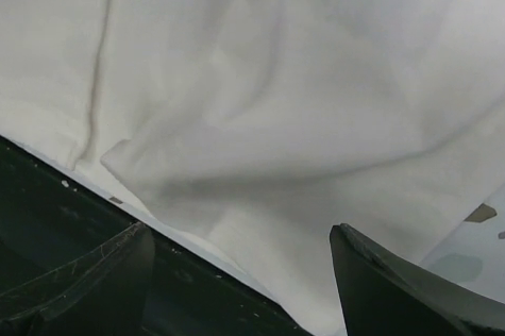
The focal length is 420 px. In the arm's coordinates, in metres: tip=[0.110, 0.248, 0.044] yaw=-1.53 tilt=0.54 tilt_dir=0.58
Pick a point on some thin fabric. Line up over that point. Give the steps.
Thin fabric: pixel (270, 83)
Where the gripper would land: (266, 190)
Offset right in the picture ≈ 0.002 m
Offset up in the picture ≈ 0.046 m
Picture right, in the arm's axes = (cos(yaw), sin(yaw)) = (cos(-1.53), sin(-1.53)) = (0.041, -0.999)
Picture up, in the arm's axes = (-sin(yaw), cos(yaw)) = (0.999, 0.041)
Move = offset right × picture right + offset up × picture up = 0.002 × (0.041, -0.999) + 0.046 × (0.999, 0.041) = (0.046, 0.000) m
Goal = tip + move = (0.110, 0.248) + (0.046, 0.000) = (0.156, 0.248) m
Distance to move = √(0.046² + 0.000²) = 0.046 m
Already lined up (within 0.02 m)? 0.046 ≥ 0.02, so no
